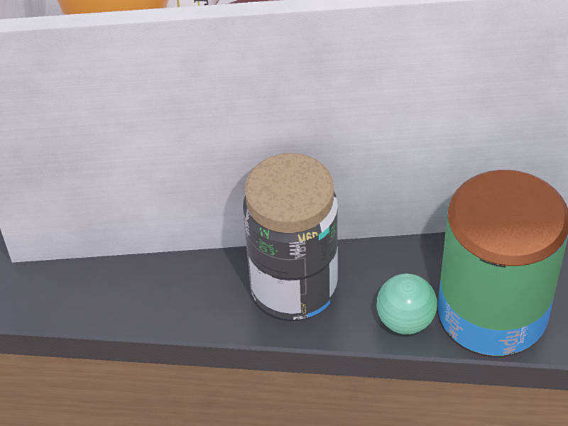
measured depth of the ball at 406,304: 82.5 cm.
lens-to-jar at 291,236 distance: 78.8 cm.
the can at 501,261 depth estimate: 75.7 cm.
depth of the surface at 89,209: 86.1 cm.
the surface at 116,182 z-depth: 84.0 cm.
the surface at 356,155 observed depth: 83.3 cm.
the surface at 108,188 camera range: 84.4 cm.
